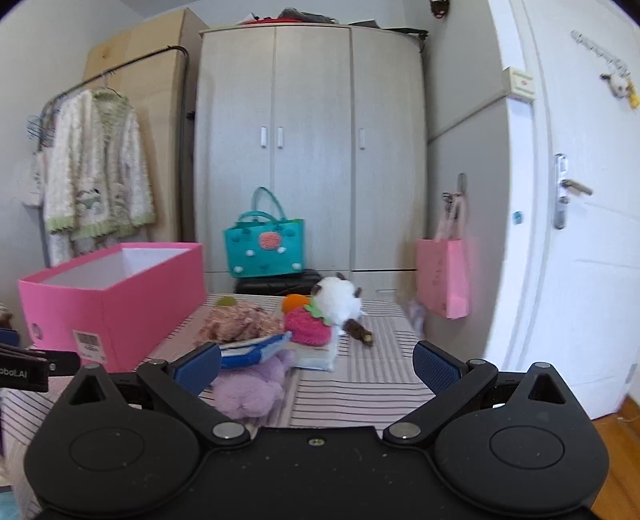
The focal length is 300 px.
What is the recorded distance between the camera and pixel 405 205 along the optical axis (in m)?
1.246

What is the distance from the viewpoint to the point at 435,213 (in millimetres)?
1174

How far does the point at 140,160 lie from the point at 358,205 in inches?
39.13

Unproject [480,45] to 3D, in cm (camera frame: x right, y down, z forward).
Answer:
(51.0, -71.9, 60.5)

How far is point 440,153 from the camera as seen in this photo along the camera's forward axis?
1.094m

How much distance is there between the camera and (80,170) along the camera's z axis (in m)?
0.801

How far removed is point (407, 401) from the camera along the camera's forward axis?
27.0cm

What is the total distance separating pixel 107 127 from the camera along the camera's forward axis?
0.886 meters

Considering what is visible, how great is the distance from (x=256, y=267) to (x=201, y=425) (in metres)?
1.059

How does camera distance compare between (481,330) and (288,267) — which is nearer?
(481,330)

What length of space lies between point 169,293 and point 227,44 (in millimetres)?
1245

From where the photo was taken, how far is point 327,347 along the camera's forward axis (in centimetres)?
34.4

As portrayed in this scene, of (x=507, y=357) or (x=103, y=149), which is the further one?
(x=103, y=149)

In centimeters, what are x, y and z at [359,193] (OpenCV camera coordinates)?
(18.3, -35.6, 122.0)

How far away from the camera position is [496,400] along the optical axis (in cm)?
7.8

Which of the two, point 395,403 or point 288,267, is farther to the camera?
point 288,267

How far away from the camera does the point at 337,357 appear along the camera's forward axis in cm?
35.9

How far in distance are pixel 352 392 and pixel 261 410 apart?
4.05 inches

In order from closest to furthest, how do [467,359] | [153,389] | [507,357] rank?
[153,389]
[507,357]
[467,359]

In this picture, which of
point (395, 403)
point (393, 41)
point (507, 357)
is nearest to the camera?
point (395, 403)

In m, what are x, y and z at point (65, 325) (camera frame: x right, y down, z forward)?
(-0.307, 0.059, 0.266)

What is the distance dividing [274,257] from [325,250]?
27.0cm

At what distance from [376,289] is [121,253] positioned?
3.522 ft
